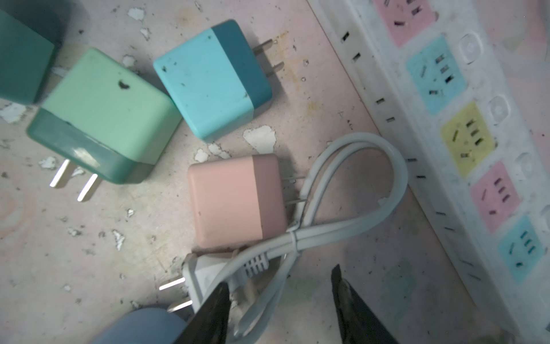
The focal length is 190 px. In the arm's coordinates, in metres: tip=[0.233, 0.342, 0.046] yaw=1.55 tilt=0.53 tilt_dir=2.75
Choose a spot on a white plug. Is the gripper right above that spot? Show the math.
White plug: at (193, 276)
Spot straight below the gripper: (269, 263)
Gap right in the image: about -0.042 m
Gap up in the image: about 0.001 m
Image right, in the arm's axes = (cos(yaw), sin(yaw)) = (cos(1.55), sin(1.55)) = (0.021, 1.000)
Image up, in the arm's axes = (-sin(yaw), cos(yaw)) = (-1.000, 0.021)
Move = gap right * image right + gap up * image up = -0.042 * (0.021, 1.000) + 0.001 * (-1.000, 0.021) = (-0.002, -0.042) m
Target = tip + move = (0.233, 0.342) + (-0.002, -0.042) = (0.231, 0.300) m
Length of the move = sqrt((-0.002)^2 + (-0.042)^2) = 0.042 m
Lined up (within 0.02 m)? 0.042 >= 0.02, so no
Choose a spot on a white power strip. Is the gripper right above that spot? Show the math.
White power strip: at (460, 118)
Spot straight below the gripper: (269, 263)
Gap right in the image: about 0.117 m
Gap up in the image: about 0.087 m
Image right, in the arm's axes = (cos(yaw), sin(yaw)) = (cos(1.55), sin(1.55)) = (0.021, 1.000)
Image up, in the arm's axes = (-sin(yaw), cos(yaw)) = (-1.000, 0.021)
Move = gap right * image right + gap up * image up = 0.117 * (0.021, 1.000) + 0.087 * (-1.000, 0.021) = (-0.085, 0.119) m
Target = tip + move = (0.233, 0.342) + (-0.085, 0.119) = (0.148, 0.461) m
Length of the move = sqrt((-0.085)^2 + 0.119^2) = 0.146 m
Lined up (within 0.02 m)? 0.146 >= 0.02, so no
